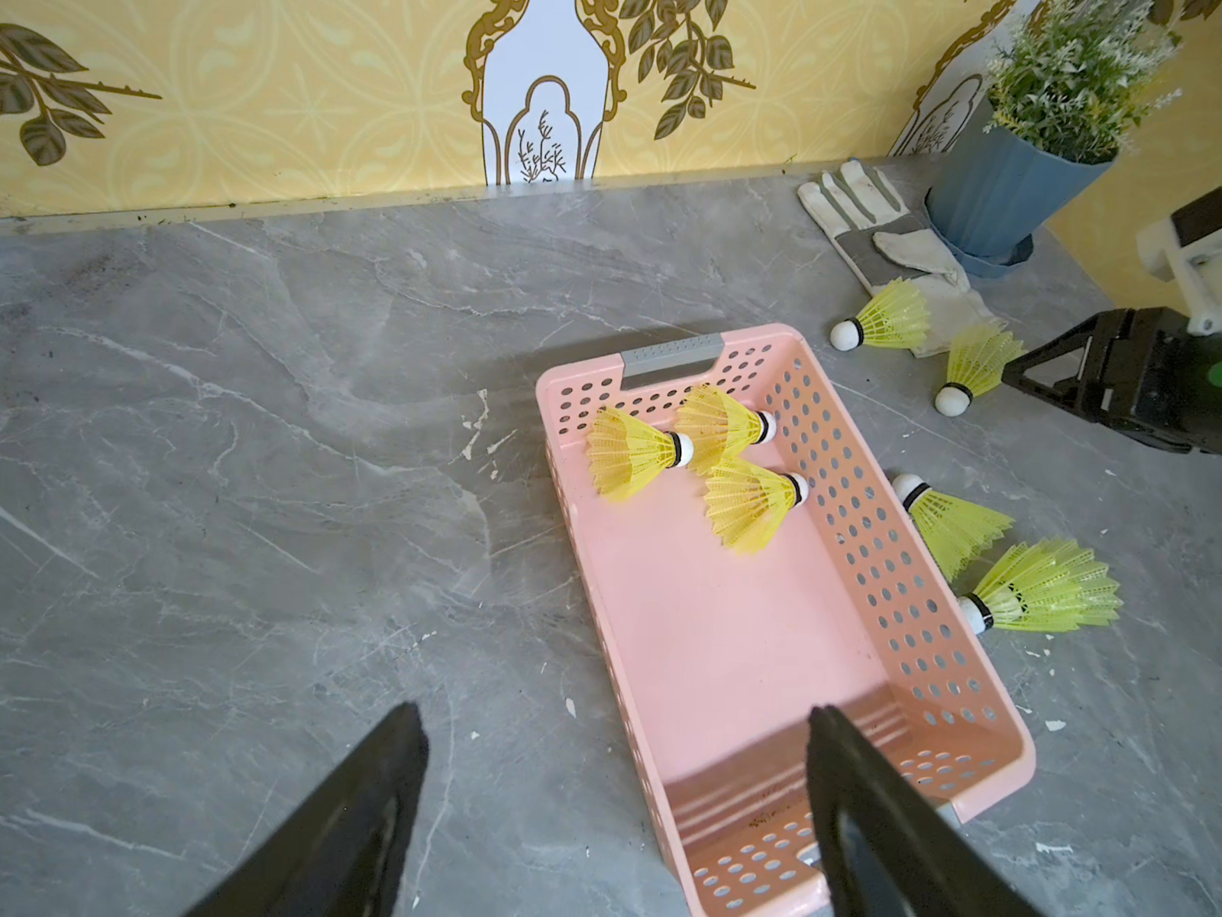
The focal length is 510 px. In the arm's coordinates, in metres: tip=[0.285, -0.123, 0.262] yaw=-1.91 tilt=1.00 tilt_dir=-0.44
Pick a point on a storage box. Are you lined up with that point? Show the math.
Storage box: pixel (902, 555)
Where the gripper would land if lowered vertically: (539, 750)
Offset right in the image ≈ 0.227 m
Offset up in the image ≈ 0.105 m
Image right, in the arm's axes = (cos(yaw), sin(yaw)) = (cos(-1.91), sin(-1.91)) = (-0.333, -0.943)
Image up, in the arm's axes = (-sin(yaw), cos(yaw)) = (0.943, -0.333)
Move = offset right × image right + offset up × image up = 0.227 × (-0.333, -0.943) + 0.105 × (0.943, -0.333) = (0.023, -0.249) m
Goal = tip + move = (0.285, -0.123) + (0.023, -0.249) = (0.308, -0.372) m
Distance to move = √(0.023² + (-0.249)²) = 0.250 m
Lined up (within 0.02 m)? 0.250 ≥ 0.02, so no
